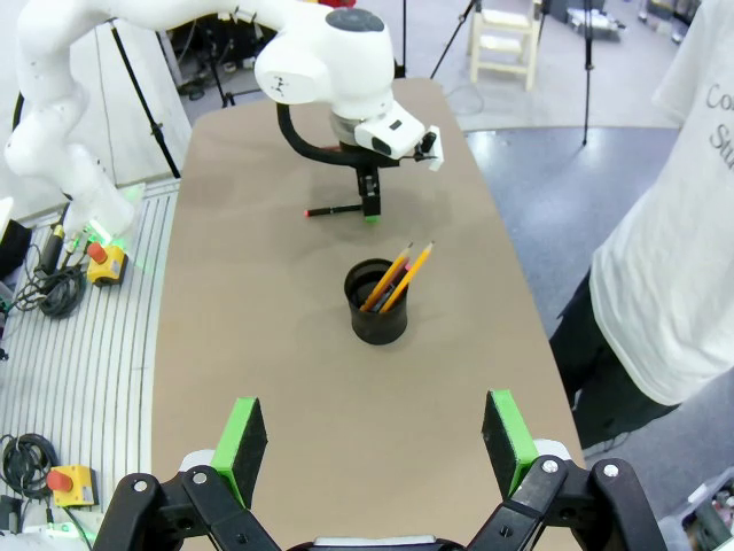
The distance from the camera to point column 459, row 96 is 96.2 inches.
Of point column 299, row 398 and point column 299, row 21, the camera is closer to point column 299, row 21.
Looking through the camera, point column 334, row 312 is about 24.5 inches away.
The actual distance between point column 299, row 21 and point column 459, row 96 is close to 89.6 inches.
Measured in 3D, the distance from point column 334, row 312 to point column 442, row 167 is 14.3 inches.
